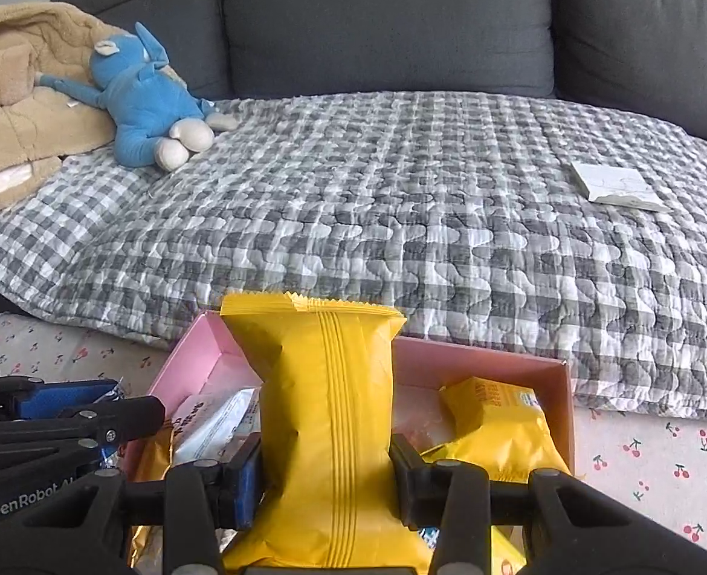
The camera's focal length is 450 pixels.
- Give a pixel on a tall yellow snack bag, and its distance along the optical axis in inches.
- (x=330, y=407), 4.6 in
- Depth reading at the yellow packet at (x=503, y=428)? [inches]
- roughly 7.6 in
- Next, the distance between the spot at (x=690, y=436) and the spot at (x=312, y=161). [inches]
- roughly 17.6 in
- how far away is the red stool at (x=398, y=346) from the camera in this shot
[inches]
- not visible
